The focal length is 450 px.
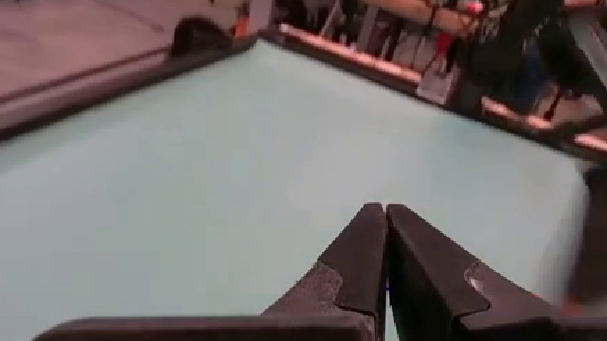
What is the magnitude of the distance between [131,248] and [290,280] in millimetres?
117

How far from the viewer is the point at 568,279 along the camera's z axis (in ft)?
0.59

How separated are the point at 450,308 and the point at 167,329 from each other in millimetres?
39

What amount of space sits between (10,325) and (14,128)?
21.2cm

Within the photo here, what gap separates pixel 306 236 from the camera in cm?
39.2

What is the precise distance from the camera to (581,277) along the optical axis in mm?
175

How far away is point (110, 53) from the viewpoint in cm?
277.2

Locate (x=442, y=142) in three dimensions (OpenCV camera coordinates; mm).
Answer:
(201, -41, 634)

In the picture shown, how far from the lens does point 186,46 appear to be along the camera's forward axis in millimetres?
719

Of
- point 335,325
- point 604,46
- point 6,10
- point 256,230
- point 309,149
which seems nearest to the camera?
point 335,325

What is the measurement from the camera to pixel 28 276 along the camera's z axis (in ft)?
0.97

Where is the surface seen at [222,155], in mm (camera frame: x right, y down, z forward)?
(-82, -16, 473)

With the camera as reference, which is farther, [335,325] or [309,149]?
[309,149]

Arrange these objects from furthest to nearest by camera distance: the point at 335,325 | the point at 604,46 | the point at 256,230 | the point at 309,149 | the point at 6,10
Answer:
1. the point at 6,10
2. the point at 309,149
3. the point at 256,230
4. the point at 604,46
5. the point at 335,325

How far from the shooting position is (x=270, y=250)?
36.9 cm

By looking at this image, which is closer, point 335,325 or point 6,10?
point 335,325

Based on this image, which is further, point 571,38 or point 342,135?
point 342,135

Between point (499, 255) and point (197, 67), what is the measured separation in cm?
46.7

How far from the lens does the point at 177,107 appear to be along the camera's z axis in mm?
541

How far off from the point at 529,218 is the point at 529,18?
10.27 inches

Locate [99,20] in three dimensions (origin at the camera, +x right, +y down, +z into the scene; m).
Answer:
(-1.419, -1.056, 3.203)

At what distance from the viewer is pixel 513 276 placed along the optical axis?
407 millimetres
